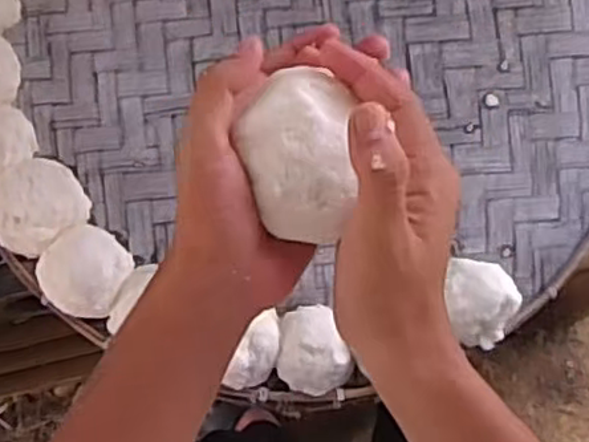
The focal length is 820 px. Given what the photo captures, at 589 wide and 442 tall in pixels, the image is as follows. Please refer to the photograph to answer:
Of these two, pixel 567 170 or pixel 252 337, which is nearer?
pixel 252 337

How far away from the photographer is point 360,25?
2.786 feet

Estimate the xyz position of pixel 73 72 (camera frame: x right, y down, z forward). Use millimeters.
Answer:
(-224, -151, 830)

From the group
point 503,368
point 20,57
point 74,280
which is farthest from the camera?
point 503,368

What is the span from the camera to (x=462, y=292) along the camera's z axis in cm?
78.7

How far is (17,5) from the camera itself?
2.707 feet

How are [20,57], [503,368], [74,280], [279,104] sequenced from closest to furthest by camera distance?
1. [279,104]
2. [74,280]
3. [20,57]
4. [503,368]

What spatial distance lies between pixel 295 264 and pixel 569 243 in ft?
1.635

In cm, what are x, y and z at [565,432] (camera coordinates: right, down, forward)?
(45.9, 36.0, 143.7)

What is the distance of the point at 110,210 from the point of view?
0.805m

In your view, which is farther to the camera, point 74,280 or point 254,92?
point 74,280

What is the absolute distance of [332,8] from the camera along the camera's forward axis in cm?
85.1

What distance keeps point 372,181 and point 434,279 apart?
6.3cm

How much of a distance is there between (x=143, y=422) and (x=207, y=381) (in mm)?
41

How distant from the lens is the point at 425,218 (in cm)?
39.3

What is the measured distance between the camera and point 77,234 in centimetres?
75.6

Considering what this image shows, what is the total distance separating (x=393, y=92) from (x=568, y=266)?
0.509 meters

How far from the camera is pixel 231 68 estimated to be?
1.328 ft

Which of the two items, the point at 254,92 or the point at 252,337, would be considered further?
the point at 252,337

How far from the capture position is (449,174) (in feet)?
1.332

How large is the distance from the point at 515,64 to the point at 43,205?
476 mm

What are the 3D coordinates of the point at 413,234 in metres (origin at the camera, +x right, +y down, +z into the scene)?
(0.054, 0.006, 0.385)

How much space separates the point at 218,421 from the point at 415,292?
3.249 ft
